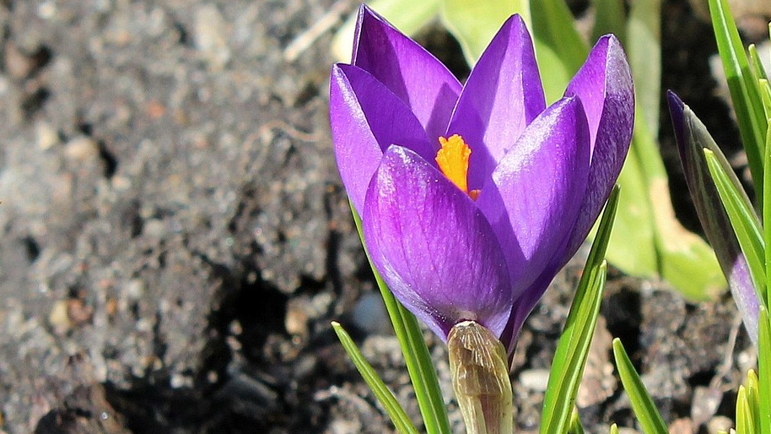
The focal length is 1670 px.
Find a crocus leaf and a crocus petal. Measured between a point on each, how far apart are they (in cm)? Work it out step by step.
Crocus leaf: pixel (556, 423), depth ≈ 21.2 cm
Crocus petal: pixel (604, 126), depth ≈ 19.9 cm
Gap in the image plane ≈ 3.7 cm
Depth gap = 21.2 - 19.9 = 1.3 cm
Total distance = √(gap in the image plane² + depth gap²) = √(3.7² + 1.3²) = 3.9 cm
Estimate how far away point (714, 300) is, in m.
0.30
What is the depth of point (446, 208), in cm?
18.9
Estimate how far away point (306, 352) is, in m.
0.31
